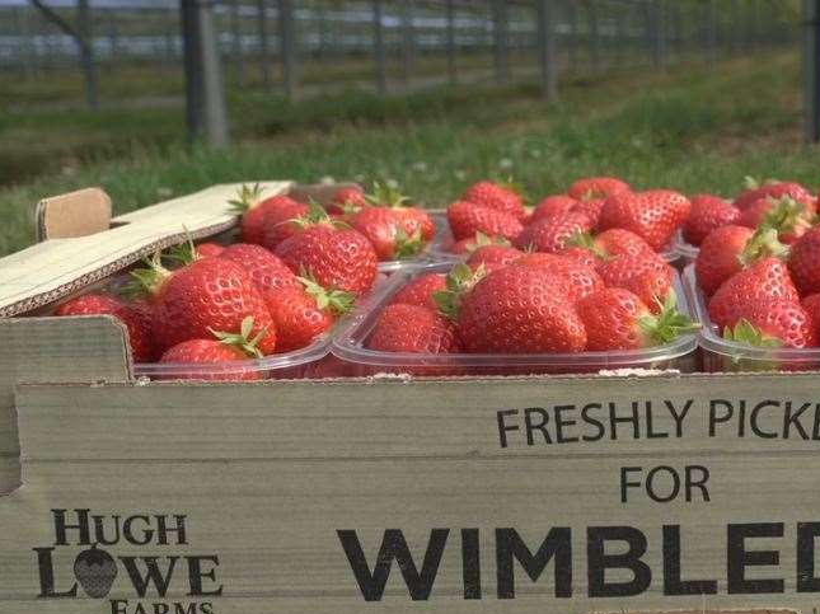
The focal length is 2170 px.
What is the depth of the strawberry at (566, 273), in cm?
81.1
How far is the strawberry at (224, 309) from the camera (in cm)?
78.3
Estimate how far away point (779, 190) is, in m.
1.018
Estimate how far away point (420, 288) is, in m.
0.840
